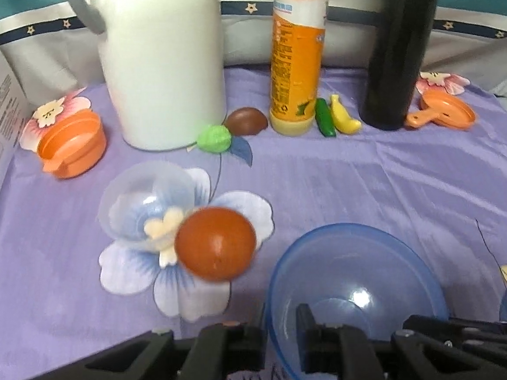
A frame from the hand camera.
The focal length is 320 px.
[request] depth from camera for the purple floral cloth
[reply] 330 mm
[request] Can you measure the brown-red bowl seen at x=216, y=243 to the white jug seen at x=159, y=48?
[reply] 197 mm
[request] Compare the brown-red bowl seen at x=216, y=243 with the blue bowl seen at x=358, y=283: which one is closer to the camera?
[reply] The blue bowl
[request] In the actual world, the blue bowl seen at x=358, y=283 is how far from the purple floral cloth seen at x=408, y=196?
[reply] 184 mm
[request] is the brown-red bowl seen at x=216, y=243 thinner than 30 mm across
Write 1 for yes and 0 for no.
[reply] 0
